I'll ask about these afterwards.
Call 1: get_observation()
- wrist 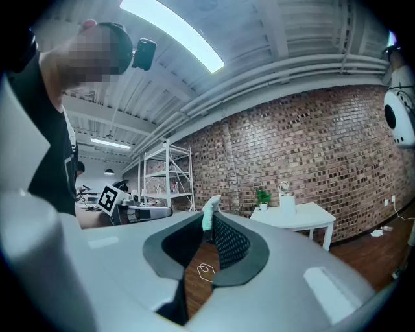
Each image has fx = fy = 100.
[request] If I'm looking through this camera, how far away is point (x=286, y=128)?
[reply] roughly 3.7 feet
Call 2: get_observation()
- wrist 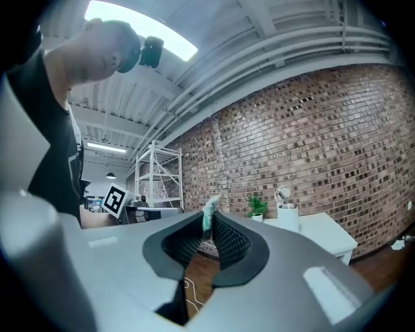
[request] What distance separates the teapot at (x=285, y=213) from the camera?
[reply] roughly 1.7 feet
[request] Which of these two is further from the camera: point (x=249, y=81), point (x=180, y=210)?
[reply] point (x=249, y=81)
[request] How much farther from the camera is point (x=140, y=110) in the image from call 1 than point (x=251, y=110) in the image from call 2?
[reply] 2.9 feet
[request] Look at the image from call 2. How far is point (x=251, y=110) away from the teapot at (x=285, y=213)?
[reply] roughly 4.0 feet
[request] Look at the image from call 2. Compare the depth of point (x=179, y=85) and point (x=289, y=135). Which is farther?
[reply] point (x=179, y=85)
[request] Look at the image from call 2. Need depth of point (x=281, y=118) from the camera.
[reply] roughly 2.9 feet
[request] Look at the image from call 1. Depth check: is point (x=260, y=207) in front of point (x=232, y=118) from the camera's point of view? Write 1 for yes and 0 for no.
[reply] 1
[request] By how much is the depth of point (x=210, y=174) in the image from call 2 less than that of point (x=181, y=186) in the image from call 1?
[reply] 2.7 feet
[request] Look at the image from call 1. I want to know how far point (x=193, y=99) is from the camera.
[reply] roughly 5.2 feet
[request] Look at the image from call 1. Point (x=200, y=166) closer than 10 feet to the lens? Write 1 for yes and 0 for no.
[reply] 1
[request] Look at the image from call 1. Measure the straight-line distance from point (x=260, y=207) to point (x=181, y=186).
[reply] roughly 5.7 feet
